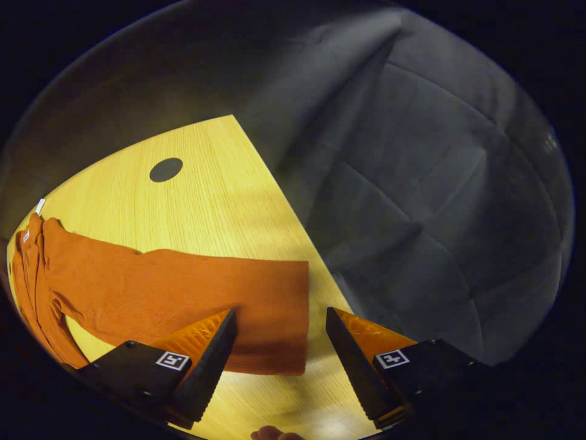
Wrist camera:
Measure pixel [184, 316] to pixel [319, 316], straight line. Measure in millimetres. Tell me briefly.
Pixel [319, 316] lies at a distance from pixel [184, 316] of about 124mm.
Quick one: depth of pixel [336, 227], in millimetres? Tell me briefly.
Along the camera's viewing axis, pixel [336, 227] is 710mm out.
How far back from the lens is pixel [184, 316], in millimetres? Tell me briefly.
Pixel [184, 316] is at a depth of 137mm.
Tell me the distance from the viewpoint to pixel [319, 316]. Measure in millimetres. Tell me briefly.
The depth at pixel [319, 316] is 160mm.
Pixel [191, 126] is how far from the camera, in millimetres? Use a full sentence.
From where the picture was taken, pixel [191, 126] is about 327mm away.
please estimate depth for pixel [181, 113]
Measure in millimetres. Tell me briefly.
The photo places pixel [181, 113] at a depth of 293mm.
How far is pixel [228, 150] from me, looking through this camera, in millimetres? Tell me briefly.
Along the camera's viewing axis, pixel [228, 150] is 286mm out.
